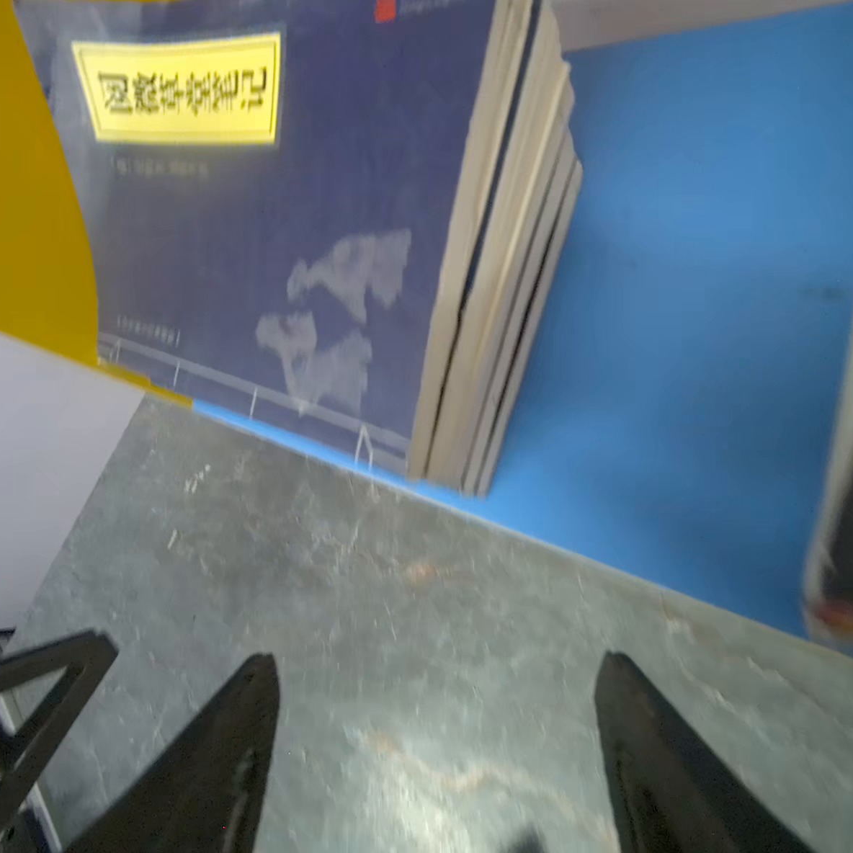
From the fingertips, how would one move along the gripper's axes to arrive at the yellow label? Round it. Write numbers in words.
Answer:
left four inches, up four inches, forward six inches
To center the gripper on the top navy book, go left or right?
Answer:
left
Along the viewing direction, how far away is the top navy book? Round it. Write numbers in words.
Answer:
six inches
